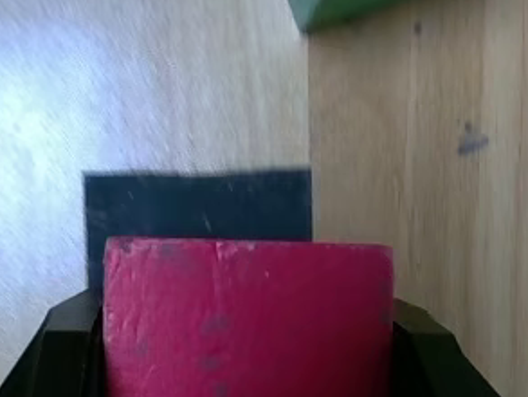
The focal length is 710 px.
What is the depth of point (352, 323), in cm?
10.5
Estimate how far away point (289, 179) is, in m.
0.156
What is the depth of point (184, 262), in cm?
10.4
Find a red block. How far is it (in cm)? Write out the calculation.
Position in the image: (245, 349)
Edges: (108, 380), (385, 386)
Size in pixels = √((385 − 108)² + (386 − 380)²) = 277 px
Actual size ≈ 4.1 cm
Distance = focal length × actual size ÷ size in pixels = 710 × 4.1 ÷ 277 = 10.5 cm
